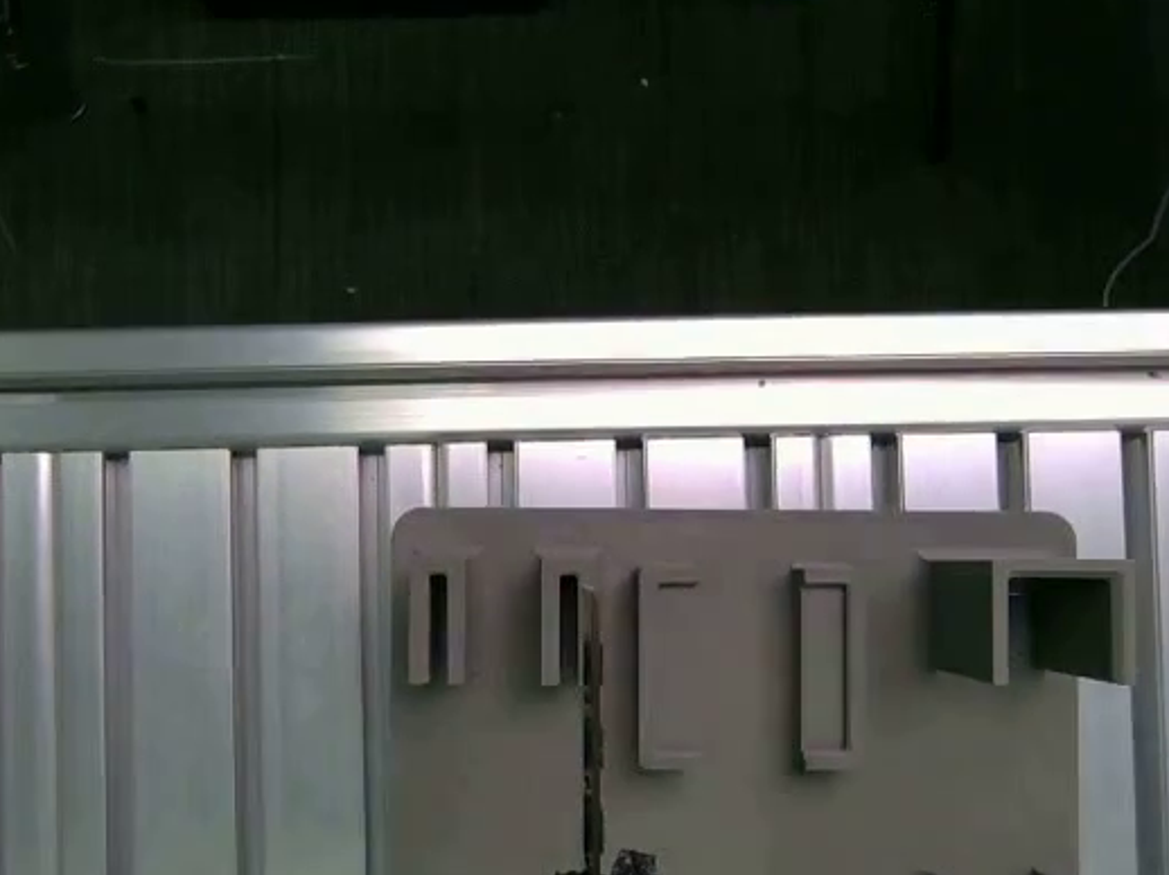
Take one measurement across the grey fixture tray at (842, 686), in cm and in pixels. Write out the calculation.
Actual span ≈ 20.8 cm
Edges: (389, 777), (1077, 781)
Apparent span = √((1077 − 389)² + (781 − 777)²) = 688 px
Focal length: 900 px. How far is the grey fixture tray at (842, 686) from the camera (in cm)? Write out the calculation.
Depth = focal length × actual span / apparent span = 900 × 20.8 / 688 = 27.2 cm
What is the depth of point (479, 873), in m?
0.267
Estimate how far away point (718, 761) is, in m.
0.267
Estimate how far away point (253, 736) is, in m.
0.271
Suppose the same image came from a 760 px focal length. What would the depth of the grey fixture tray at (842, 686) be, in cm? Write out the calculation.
Depth = focal length × actual span / apparent span = 760 × 20.8 / 688 = 23.0 cm
